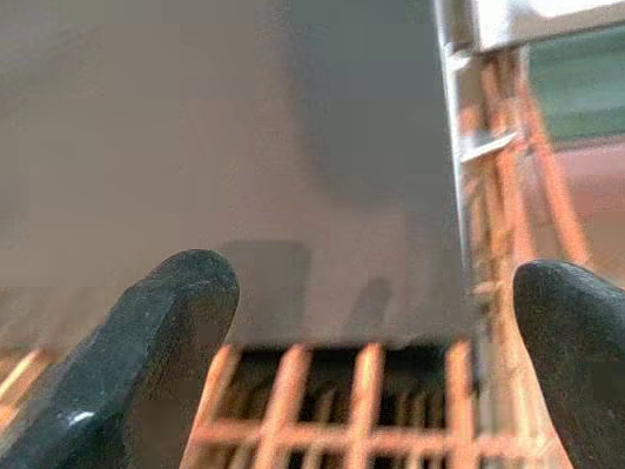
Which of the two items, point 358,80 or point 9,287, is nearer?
point 358,80

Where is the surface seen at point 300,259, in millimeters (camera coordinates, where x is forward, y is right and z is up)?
(249, -7, -13)

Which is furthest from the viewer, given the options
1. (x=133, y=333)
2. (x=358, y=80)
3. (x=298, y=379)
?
(x=298, y=379)

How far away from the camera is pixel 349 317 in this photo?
274mm

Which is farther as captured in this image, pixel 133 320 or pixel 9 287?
pixel 9 287

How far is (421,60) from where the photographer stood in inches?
6.53

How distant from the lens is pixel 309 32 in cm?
16.9

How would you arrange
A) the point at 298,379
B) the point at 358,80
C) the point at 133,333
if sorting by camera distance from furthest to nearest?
1. the point at 298,379
2. the point at 358,80
3. the point at 133,333

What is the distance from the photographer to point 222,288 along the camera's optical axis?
9.5cm

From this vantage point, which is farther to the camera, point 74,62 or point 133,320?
point 74,62

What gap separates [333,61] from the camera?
174 mm

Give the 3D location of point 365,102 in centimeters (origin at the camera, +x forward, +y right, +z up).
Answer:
(18.1, 2.0, 5.0)

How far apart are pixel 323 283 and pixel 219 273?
0.551 feet

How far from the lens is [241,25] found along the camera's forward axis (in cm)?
17.3

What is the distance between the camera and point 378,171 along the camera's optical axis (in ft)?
0.66

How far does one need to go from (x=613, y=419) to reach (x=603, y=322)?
0.01 metres

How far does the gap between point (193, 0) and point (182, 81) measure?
3.3cm

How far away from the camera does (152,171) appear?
0.758 ft

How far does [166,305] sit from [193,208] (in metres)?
0.17

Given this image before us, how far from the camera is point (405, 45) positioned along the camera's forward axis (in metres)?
0.16

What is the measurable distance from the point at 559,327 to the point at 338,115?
12.7cm

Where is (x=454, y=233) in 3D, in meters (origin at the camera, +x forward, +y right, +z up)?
(0.215, 0.064, 0.000)
